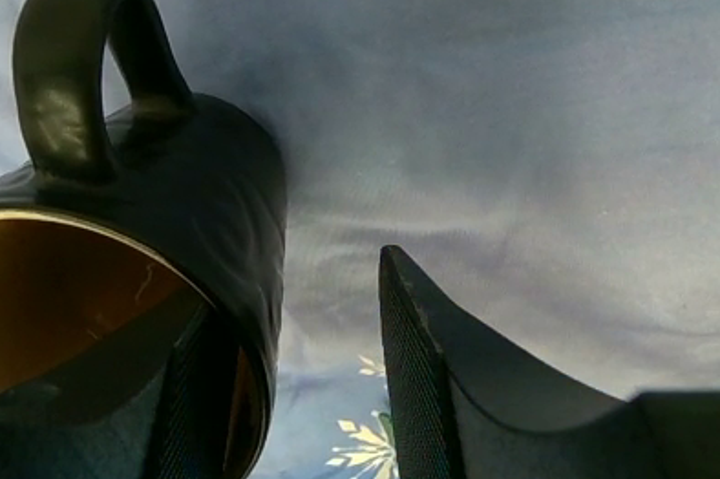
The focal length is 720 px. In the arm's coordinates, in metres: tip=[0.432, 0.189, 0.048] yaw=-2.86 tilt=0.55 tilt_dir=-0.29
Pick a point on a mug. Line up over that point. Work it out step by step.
Mug: at (145, 211)
Going straight down, the gripper lands at: (360, 192)
Error right in the image ≈ -0.007 m
Error up in the image ≈ 0.034 m (measured in the arm's xy plane; from this camera angle, the point appears below the landing spot)
Image right, in the arm's axes = (cos(yaw), sin(yaw)) = (cos(-2.86), sin(-2.86)) = (-0.961, -0.278)
Image up, in the arm's axes = (-sin(yaw), cos(yaw)) = (0.278, -0.961)
Move = error right × image right + error up × image up = -0.007 × (-0.961, -0.278) + 0.034 × (0.278, -0.961) = (0.016, -0.031) m
Goal = tip + move = (0.432, 0.189) + (0.016, -0.031) = (0.448, 0.158) m
Distance to move = √(0.016² + (-0.031)²) = 0.035 m
Lined up to begin with (within 0.02 m)? 0.035 ≥ 0.02, so no
